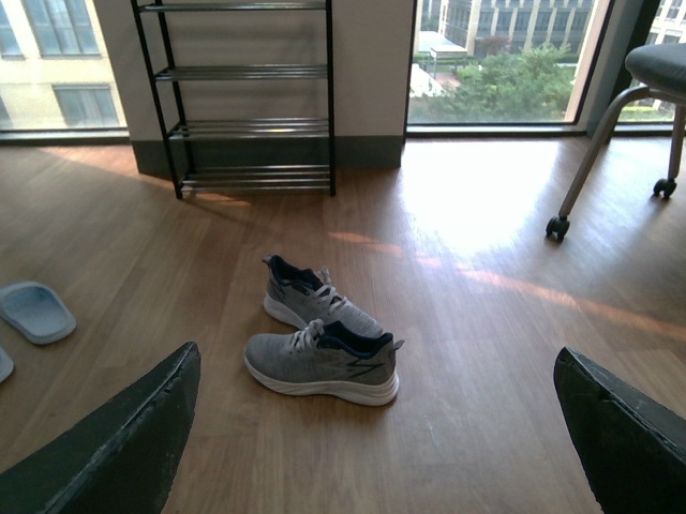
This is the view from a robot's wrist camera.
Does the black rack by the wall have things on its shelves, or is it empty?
The rack is empty.
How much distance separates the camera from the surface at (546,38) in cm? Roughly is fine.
Along the camera's viewing axis, the surface at (546,38) is 172 cm out.
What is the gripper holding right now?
Nothing
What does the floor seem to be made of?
The floor looks like it is made of wood or a wood-look material.
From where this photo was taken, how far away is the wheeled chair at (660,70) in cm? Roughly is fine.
The wheeled chair at (660,70) lies at roughly 86 cm from the camera.
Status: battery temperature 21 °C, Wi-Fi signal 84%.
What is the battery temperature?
The battery temperature is 21 °C.
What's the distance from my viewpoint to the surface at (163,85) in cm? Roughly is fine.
The depth of the surface at (163,85) is 131 cm.
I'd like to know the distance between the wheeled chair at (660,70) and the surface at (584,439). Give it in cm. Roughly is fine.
distance from the wheeled chair at (660,70) to the surface at (584,439) is roughly 107 cm
